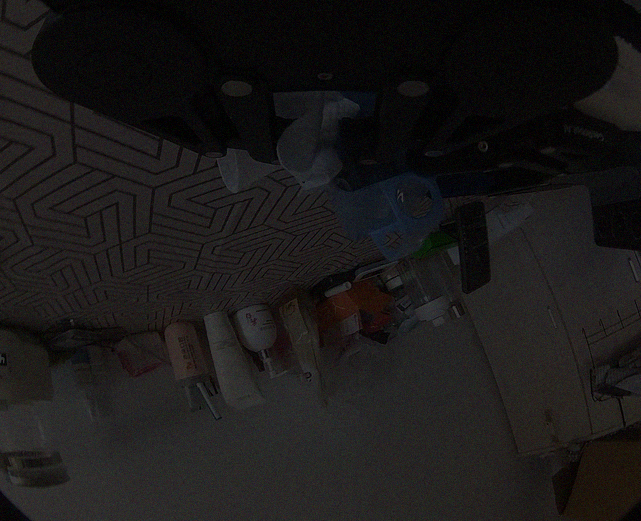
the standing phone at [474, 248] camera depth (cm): 50.6
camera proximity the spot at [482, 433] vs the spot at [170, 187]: spot at [170, 187]
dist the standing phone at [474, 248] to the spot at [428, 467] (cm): 69.5
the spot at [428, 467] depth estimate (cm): 67.7
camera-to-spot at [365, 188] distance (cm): 13.4
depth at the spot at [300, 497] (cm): 48.0
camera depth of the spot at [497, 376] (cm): 101.3
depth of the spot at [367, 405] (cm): 69.7
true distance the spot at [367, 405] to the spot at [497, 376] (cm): 70.5
